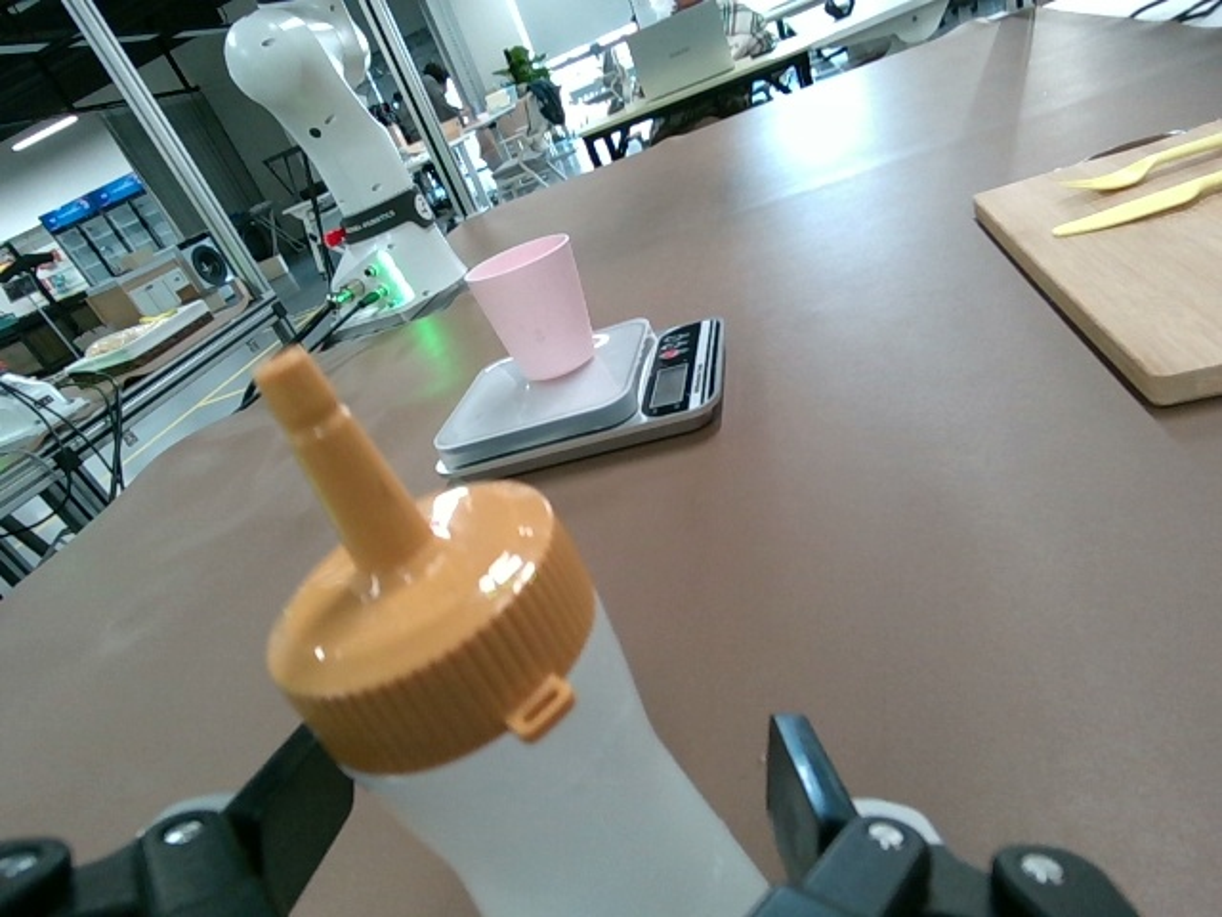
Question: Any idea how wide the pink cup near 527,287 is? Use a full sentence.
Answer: The real-world width of the pink cup near 527,287 is close to 63 mm.

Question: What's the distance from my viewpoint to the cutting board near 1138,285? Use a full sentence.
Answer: The distance from the camera to the cutting board near 1138,285 is 392 mm.

